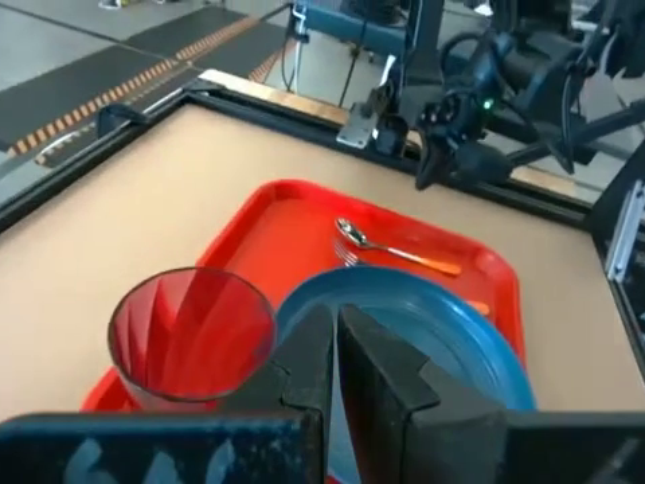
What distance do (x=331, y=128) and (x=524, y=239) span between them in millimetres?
393

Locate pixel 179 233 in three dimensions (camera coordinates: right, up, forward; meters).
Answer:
(-0.179, 0.011, 0.533)

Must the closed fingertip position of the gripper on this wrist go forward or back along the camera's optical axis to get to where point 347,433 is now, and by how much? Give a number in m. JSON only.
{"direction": "forward", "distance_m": 0.248}

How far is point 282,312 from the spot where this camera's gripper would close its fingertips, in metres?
0.33

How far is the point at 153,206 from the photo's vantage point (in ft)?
1.83

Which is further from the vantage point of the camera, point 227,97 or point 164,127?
point 227,97

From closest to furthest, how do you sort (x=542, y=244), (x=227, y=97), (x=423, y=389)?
(x=423, y=389) → (x=542, y=244) → (x=227, y=97)

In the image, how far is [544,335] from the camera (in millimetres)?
553

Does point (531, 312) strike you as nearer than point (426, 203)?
Yes

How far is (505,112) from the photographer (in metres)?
0.48

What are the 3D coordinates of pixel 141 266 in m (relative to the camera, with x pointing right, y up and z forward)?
(-0.203, -0.028, 0.476)

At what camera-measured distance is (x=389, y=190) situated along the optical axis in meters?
0.74

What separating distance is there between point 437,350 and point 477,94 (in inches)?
10.81

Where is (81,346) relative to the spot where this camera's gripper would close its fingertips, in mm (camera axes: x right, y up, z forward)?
(-225, -75, 273)

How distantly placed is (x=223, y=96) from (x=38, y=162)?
1.50 m

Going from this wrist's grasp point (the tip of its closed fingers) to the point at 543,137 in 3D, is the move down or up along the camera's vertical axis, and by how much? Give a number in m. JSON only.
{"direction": "up", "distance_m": 0.131}

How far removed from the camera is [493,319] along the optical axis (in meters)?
0.56

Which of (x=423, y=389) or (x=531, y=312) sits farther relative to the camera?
(x=531, y=312)

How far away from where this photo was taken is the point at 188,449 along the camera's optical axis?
35 millimetres

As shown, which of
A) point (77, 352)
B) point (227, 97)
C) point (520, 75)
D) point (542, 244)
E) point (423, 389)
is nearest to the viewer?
point (423, 389)

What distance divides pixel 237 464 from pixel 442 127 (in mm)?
509

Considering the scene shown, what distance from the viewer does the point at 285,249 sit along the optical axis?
560 millimetres

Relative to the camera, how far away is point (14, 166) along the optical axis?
71.56 inches

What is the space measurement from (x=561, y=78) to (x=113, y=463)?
1.639ft

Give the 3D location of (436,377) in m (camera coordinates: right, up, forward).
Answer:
(0.018, -0.021, 0.069)

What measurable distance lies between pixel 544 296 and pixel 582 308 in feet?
0.18

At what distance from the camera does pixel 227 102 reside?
825 mm
